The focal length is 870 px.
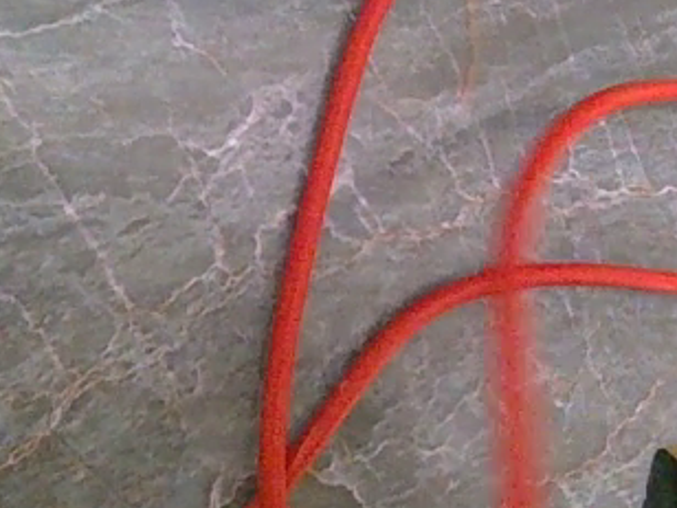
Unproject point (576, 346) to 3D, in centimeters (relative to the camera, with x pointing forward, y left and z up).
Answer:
(12.9, -3.5, -1.3)

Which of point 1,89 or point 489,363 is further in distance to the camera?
point 489,363

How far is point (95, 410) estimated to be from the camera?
0.100 metres

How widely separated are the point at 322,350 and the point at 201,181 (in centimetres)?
2.7

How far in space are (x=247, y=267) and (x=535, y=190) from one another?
45 mm

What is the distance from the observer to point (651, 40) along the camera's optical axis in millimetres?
136

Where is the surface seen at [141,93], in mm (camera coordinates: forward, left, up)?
(102, 24, 19)

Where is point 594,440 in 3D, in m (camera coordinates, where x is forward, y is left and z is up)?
(0.131, -0.037, -0.027)

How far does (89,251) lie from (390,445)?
1.84 inches

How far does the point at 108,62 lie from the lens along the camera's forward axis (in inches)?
3.94

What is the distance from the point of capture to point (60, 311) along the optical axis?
0.098m

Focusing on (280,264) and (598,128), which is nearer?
(280,264)

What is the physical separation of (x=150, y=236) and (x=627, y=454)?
0.079 m

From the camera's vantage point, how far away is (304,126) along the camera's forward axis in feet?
0.363

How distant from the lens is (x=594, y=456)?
13.1 centimetres

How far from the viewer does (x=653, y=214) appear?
5.35 inches

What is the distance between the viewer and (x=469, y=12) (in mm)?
121

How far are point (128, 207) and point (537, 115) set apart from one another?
6.1cm

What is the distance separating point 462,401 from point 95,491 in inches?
1.96

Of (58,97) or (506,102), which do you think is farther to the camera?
(506,102)

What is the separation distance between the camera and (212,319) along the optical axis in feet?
0.348
